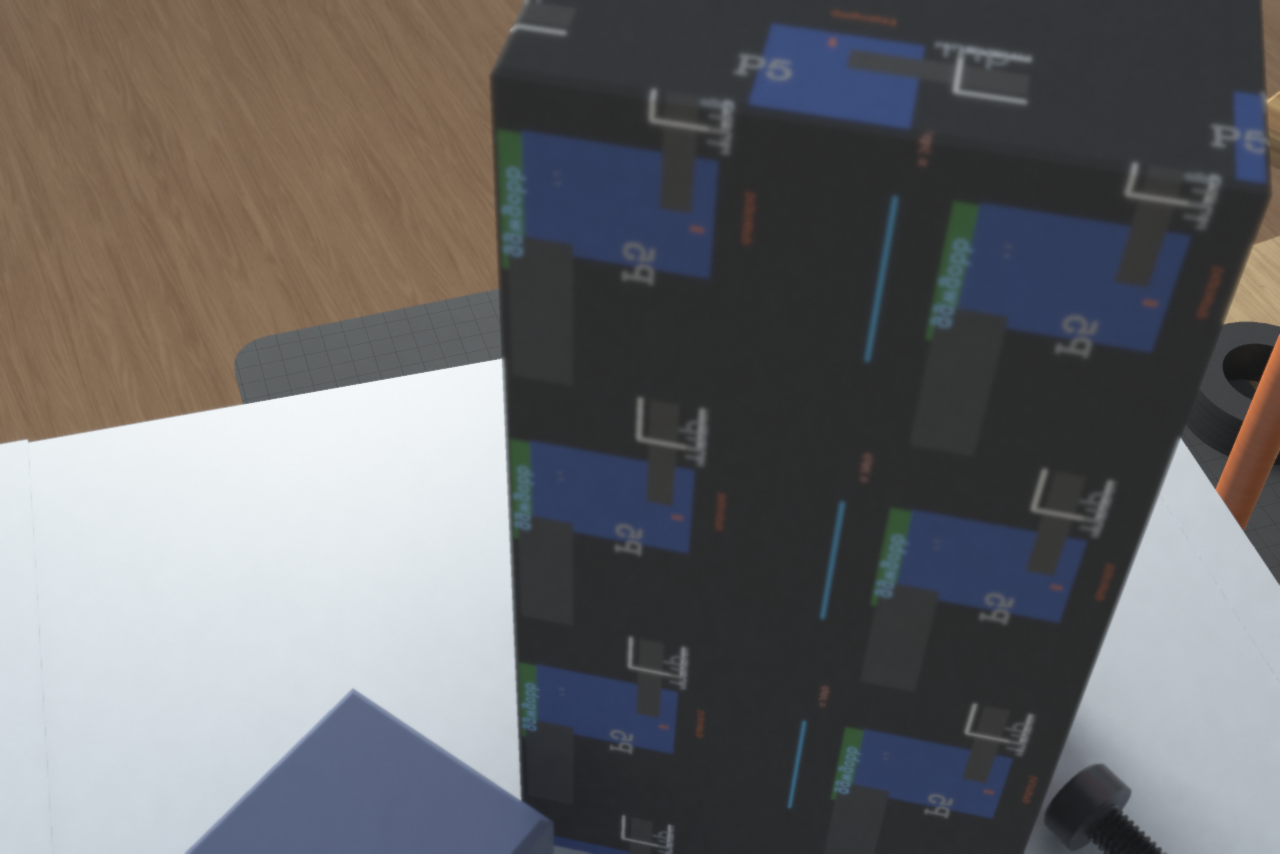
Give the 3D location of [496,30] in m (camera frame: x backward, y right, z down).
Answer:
(-2.341, -0.194, -0.537)

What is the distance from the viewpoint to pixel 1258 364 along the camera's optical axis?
2.143 ft

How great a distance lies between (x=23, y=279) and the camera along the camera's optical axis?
1977 mm

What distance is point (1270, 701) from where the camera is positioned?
0.330 metres

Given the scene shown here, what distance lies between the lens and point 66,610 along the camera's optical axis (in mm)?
337

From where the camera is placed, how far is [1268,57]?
234.8cm

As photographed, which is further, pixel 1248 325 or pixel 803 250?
pixel 1248 325

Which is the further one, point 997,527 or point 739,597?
point 739,597

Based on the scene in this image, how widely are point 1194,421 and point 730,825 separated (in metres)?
0.404

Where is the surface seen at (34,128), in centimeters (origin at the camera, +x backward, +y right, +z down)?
(-216.8, -75.9, -37.4)

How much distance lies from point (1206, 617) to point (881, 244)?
184 mm

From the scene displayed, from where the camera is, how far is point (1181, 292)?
18.7cm

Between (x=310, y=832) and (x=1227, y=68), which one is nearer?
(x=1227, y=68)

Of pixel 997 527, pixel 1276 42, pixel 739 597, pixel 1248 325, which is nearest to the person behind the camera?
pixel 997 527

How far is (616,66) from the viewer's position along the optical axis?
187mm

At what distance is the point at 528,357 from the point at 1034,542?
0.225 feet

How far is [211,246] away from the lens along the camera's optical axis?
6.644ft

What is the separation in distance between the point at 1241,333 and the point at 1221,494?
0.783ft

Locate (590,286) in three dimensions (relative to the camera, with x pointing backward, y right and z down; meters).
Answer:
(-0.206, -0.006, -0.017)

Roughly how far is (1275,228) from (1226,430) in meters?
1.597

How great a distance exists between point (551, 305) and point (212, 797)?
0.145 m

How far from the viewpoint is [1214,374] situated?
0.634 meters

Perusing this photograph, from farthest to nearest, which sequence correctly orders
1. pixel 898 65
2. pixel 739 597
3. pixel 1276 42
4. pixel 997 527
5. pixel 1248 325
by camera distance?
pixel 1276 42 → pixel 1248 325 → pixel 739 597 → pixel 997 527 → pixel 898 65
